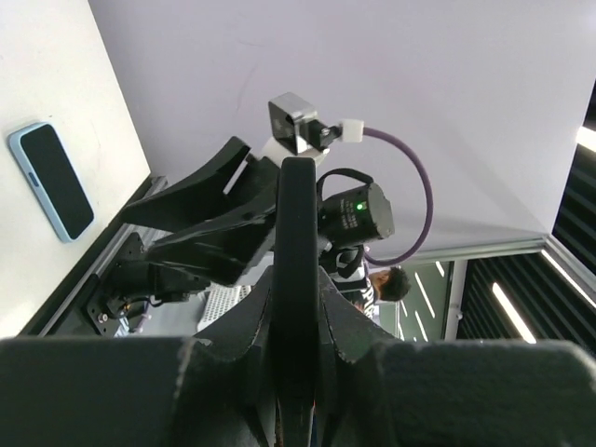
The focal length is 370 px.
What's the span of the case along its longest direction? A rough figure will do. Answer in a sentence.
The true length of the case, not its pixel size, is 150 mm.
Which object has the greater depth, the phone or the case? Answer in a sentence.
Of the phone and the case, the more remote from the camera is the case.
